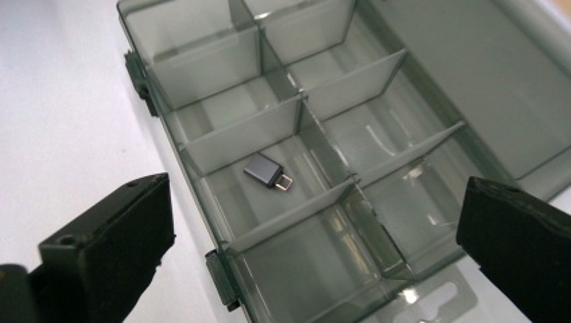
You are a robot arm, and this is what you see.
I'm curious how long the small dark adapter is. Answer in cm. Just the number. 2.8
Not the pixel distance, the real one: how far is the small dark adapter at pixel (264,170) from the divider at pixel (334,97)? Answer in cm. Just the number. 5.6
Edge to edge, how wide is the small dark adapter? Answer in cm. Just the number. 1.3
